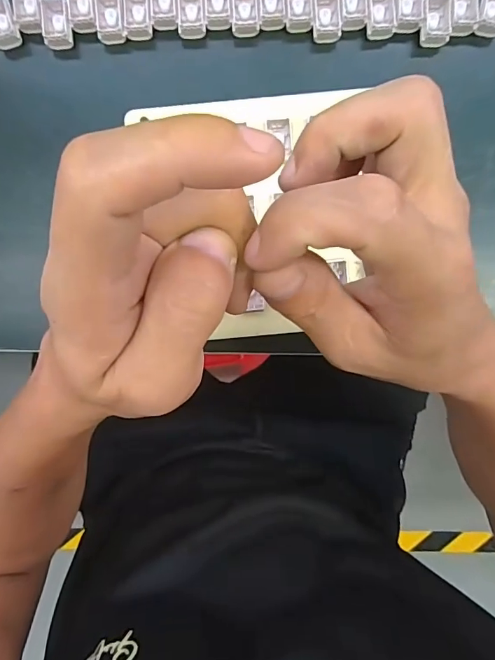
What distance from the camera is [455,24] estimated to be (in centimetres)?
32.8

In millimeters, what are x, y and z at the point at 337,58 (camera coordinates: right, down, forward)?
(77, -232, 353)

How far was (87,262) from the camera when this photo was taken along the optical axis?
0.101m

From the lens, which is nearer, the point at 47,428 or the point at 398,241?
the point at 398,241

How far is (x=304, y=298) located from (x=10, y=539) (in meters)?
0.223

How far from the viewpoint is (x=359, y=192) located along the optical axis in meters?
0.113

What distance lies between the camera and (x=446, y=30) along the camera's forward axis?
32.9cm

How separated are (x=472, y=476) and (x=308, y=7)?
0.380 m

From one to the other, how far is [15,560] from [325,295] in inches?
9.53

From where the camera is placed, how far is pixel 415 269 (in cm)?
12.8

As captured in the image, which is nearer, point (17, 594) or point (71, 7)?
point (17, 594)

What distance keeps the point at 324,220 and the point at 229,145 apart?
0.037 meters

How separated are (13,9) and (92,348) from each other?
35.5 centimetres

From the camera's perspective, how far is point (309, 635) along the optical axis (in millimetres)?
249

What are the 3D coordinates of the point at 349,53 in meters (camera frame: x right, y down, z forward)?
(0.086, -0.234, 0.350)

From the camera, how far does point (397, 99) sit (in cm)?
12.1

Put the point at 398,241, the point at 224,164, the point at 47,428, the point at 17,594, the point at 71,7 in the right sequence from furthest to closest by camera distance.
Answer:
the point at 71,7 → the point at 17,594 → the point at 47,428 → the point at 398,241 → the point at 224,164

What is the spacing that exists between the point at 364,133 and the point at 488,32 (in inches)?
12.37

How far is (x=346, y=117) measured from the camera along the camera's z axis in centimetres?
12.5

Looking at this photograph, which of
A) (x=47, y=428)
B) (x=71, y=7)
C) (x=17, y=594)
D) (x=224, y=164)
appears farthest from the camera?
(x=71, y=7)

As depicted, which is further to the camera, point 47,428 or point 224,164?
point 47,428

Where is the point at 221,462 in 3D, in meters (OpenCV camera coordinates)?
(-0.023, 0.116, 0.393)

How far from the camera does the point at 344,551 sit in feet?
1.056
